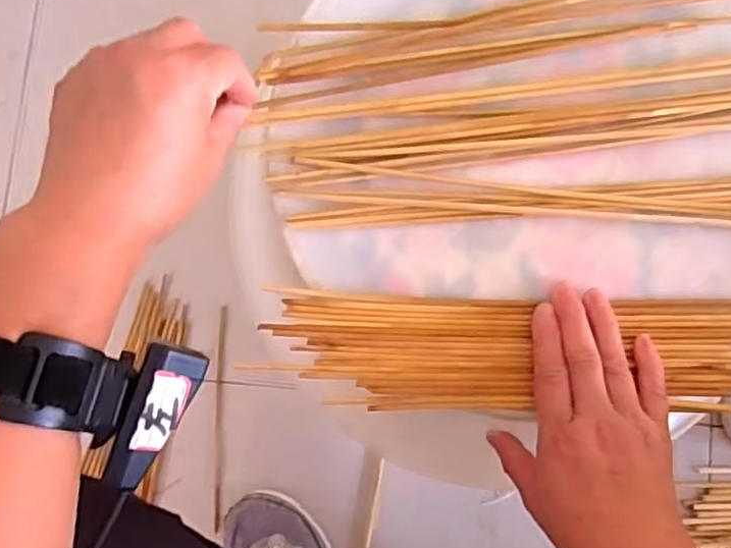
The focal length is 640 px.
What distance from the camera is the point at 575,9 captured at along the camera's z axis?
400 mm

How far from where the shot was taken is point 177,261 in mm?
738

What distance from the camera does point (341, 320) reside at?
1.251 feet

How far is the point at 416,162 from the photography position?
0.40 meters

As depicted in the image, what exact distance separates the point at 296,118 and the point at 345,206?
62 millimetres

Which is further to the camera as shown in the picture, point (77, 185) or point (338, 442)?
point (338, 442)

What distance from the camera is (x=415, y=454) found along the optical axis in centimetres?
67.6

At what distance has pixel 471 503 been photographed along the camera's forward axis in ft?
2.16

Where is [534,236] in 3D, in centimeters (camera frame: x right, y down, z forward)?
(10.5, -2.3, 38.8)

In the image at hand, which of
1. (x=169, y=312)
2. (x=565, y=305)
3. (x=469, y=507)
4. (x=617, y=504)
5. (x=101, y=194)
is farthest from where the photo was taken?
(x=169, y=312)

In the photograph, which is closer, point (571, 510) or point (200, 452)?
point (571, 510)

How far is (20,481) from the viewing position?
0.26 m

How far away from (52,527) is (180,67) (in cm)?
20.3

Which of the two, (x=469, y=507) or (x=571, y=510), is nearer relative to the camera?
(x=571, y=510)

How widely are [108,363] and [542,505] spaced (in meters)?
0.24

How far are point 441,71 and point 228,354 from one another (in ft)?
1.40

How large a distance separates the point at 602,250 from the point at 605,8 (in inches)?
5.99

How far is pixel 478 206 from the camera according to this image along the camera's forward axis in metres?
0.39

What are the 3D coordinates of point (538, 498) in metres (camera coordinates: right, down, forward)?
(0.101, 0.131, 0.357)

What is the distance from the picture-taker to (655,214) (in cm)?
38.1

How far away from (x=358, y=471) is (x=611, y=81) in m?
0.47

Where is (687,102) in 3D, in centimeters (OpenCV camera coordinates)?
(20.0, -10.7, 38.4)

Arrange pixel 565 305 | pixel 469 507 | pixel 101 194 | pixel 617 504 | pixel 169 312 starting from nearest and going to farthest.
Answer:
pixel 101 194
pixel 617 504
pixel 565 305
pixel 469 507
pixel 169 312
